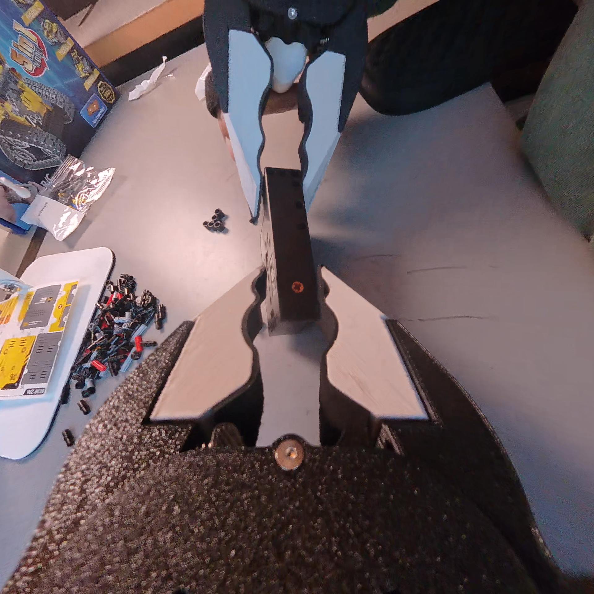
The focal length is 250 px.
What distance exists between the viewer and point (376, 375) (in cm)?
7.5

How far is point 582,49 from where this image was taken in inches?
5.13

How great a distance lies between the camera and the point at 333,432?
6.27 inches

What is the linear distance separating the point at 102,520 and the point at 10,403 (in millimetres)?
342

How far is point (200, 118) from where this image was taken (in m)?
0.361

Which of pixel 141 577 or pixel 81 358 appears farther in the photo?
pixel 81 358

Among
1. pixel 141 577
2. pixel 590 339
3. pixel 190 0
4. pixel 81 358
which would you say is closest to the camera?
pixel 141 577

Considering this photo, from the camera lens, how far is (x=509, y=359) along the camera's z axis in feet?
0.482

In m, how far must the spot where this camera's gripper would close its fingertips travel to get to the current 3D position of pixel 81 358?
0.238

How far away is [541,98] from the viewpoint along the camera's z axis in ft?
0.508

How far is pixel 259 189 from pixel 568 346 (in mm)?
207

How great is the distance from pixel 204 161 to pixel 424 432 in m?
0.364

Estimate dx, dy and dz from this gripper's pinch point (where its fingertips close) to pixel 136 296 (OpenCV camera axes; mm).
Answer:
(-170, 14, 112)

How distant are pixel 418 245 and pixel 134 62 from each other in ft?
2.154

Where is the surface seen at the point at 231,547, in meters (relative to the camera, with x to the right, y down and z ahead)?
(-0.011, 0.041, 0.040)

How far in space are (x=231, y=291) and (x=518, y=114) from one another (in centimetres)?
28.1

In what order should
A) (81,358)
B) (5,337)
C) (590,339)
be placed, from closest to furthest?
1. (590,339)
2. (81,358)
3. (5,337)

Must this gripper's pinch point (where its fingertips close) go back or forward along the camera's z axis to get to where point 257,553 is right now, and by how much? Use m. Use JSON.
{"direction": "back", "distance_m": 0.113}

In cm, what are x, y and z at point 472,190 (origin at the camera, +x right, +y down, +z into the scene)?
(13.6, -8.2, 19.3)

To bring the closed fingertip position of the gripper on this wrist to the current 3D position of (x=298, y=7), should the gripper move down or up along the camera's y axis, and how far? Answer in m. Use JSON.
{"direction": "up", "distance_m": 0.147}

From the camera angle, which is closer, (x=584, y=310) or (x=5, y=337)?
(x=584, y=310)

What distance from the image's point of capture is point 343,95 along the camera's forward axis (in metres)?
0.160

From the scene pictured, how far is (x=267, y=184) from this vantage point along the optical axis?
0.165 metres

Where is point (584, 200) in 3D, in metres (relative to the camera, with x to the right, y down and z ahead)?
(0.169, -0.057, 0.147)

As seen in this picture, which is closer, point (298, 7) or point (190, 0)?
point (298, 7)

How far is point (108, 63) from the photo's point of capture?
0.475 metres

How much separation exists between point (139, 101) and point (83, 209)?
256 millimetres
